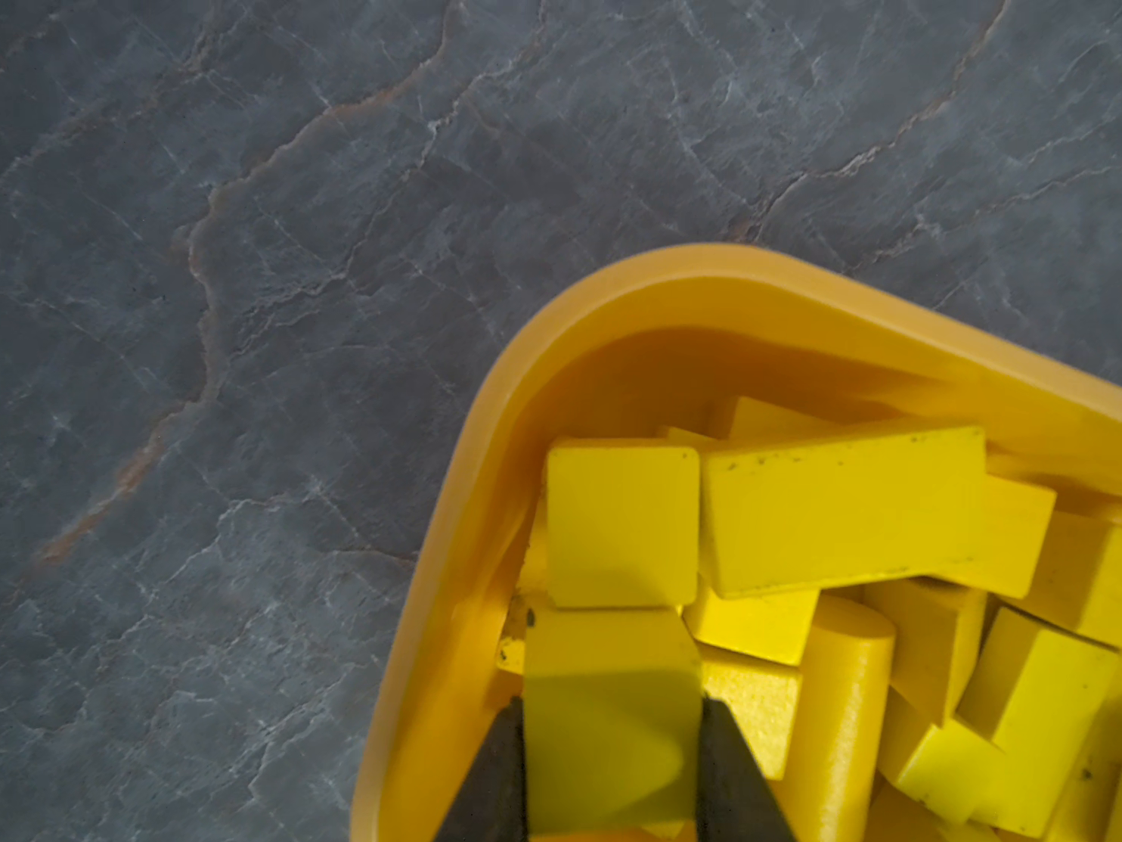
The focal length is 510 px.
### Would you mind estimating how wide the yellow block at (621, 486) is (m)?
Roughly 0.031 m.

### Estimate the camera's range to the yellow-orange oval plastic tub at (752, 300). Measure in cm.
It's roughly 10.2 cm from the lens.

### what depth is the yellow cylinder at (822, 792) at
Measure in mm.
Maybe 141 mm.

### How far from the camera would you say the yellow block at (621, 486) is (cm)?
About 10.4 cm from the camera.

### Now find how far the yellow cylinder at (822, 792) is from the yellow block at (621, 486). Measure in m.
Around 0.106 m.

